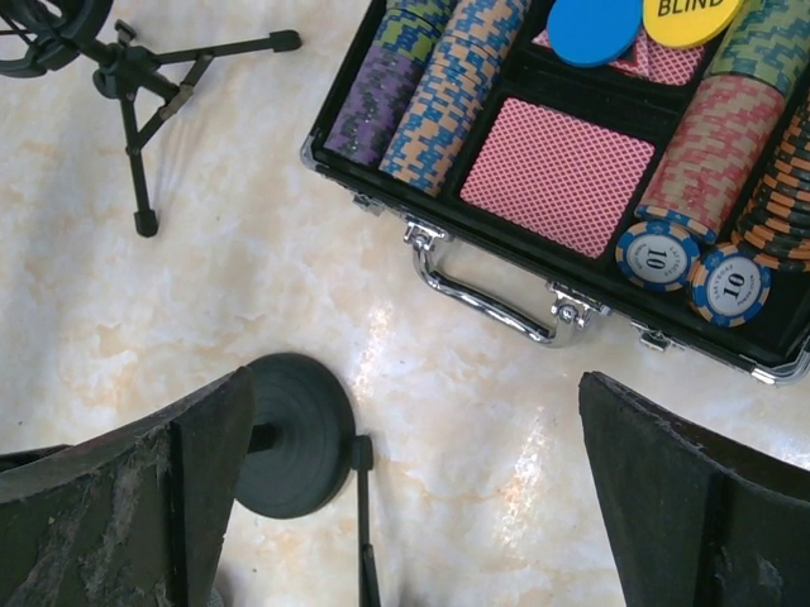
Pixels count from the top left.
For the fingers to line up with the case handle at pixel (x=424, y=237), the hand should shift 1 mm to the right.
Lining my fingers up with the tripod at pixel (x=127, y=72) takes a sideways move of 213 mm to the left.
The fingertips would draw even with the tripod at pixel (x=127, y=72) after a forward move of 300 mm.
